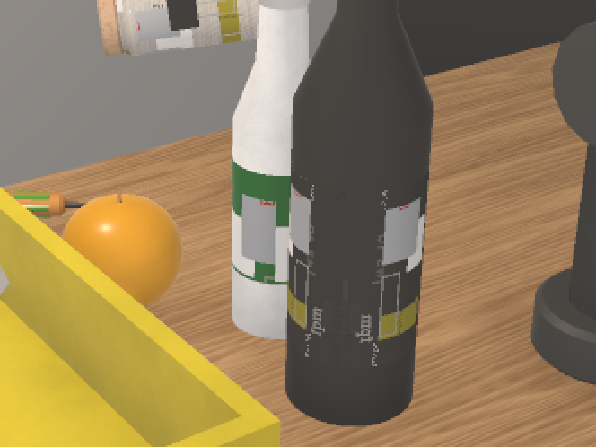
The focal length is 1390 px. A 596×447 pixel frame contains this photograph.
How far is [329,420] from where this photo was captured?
0.807 m

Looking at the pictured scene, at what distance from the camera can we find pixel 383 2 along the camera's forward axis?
71.3 centimetres

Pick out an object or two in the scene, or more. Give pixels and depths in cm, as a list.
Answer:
- bottle (358, 187): 73.5 cm
- jar (148, 11): 109.2 cm

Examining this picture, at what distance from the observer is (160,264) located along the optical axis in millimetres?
876

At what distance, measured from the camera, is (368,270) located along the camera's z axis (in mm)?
759

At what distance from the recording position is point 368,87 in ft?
2.356

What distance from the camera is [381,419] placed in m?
0.809

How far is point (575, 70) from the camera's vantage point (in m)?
0.790
